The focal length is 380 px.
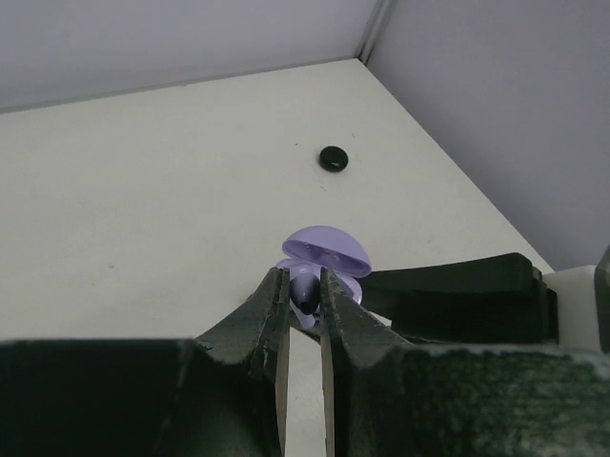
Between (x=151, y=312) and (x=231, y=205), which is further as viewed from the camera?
(x=231, y=205)

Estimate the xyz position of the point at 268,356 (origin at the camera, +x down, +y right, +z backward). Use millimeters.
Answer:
(24, -7, -72)

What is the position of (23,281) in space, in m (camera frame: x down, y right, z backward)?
(0.054, -0.312, -0.409)

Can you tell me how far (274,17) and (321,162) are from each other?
28.8 cm

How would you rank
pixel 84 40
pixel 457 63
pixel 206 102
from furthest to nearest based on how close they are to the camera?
pixel 457 63, pixel 206 102, pixel 84 40

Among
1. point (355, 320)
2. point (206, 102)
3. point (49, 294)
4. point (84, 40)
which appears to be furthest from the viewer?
point (206, 102)

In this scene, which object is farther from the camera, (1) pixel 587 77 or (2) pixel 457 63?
(2) pixel 457 63

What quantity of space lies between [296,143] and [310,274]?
515mm

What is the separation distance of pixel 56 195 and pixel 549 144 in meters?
0.743

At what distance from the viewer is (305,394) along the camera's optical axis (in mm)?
420

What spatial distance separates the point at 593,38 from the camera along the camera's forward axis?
20.56 inches

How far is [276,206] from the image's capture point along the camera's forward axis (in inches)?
21.81

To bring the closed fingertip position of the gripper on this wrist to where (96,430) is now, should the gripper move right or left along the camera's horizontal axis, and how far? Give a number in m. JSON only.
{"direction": "left", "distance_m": 0.017}

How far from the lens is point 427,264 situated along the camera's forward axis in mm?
565

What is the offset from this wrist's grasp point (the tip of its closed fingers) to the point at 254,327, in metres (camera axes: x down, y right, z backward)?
(0.004, -0.012, 0.062)

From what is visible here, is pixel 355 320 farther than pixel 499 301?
No

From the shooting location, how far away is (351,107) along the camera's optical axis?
28.79 inches

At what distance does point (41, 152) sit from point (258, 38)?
414mm

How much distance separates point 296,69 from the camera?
0.756 m

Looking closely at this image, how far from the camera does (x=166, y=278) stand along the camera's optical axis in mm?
452

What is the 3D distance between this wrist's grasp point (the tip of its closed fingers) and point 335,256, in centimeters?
4.5

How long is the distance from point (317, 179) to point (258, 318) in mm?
523

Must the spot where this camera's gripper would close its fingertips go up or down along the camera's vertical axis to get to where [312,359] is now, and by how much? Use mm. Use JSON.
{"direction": "down", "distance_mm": 133}

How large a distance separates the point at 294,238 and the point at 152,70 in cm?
57.7

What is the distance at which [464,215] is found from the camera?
2.120 ft

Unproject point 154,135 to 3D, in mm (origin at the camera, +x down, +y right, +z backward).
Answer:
(-148, -230, -569)

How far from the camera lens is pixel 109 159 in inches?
20.65
